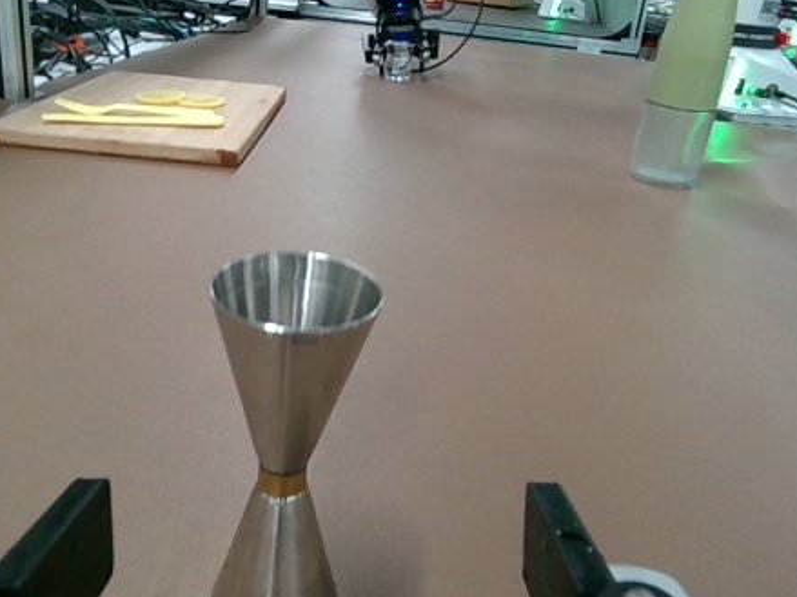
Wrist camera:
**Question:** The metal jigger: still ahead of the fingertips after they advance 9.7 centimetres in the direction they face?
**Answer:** no

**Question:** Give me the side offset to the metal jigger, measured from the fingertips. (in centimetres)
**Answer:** left: 1.0 centimetres

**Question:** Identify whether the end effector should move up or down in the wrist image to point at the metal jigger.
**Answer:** up

